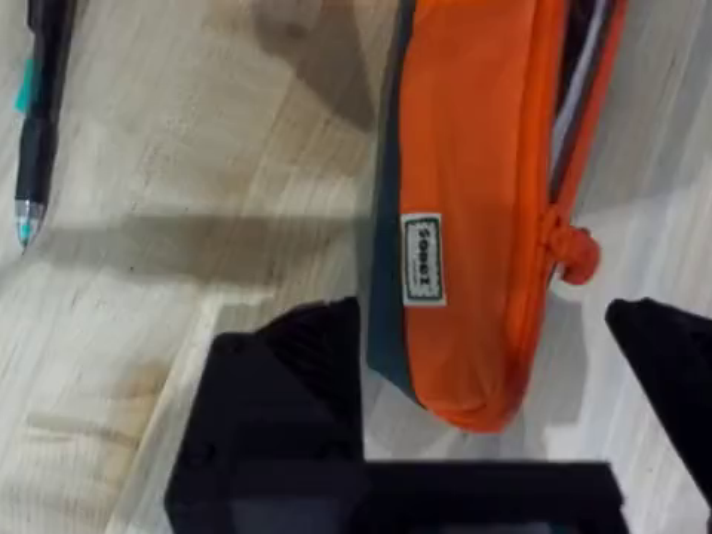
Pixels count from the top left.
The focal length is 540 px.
Prompt: How far does the bag at pixel x=470, y=208 lie from the point of view of this shot, in meters? Round it.
Response: 0.18

Prompt: Need depth of the pen at pixel x=39, y=110 from the camera. [meters] Round it.
Response: 0.22

Prompt: Checking: how far is point x=380, y=427 from my camera right now, in meters? Round it.
Response: 0.25

Prompt: Of the two, point x=705, y=227 and point x=55, y=301, which one is farther back?
Response: point x=705, y=227

Prompt: If I'm looking through this camera, how far away is point x=14, y=334, in meters? Round it.
Response: 0.22

Prompt: Which is further into the scene, point x=411, y=157 or point x=571, y=39?
Response: point x=411, y=157

Prompt: Work out how far point x=40, y=45 is from the camera's viewpoint. [meters] Round it.
Response: 0.23

Prompt: Using depth, how far is point x=14, y=334 from the bag at pixel x=470, y=208, in meters? Round it.
Response: 0.19

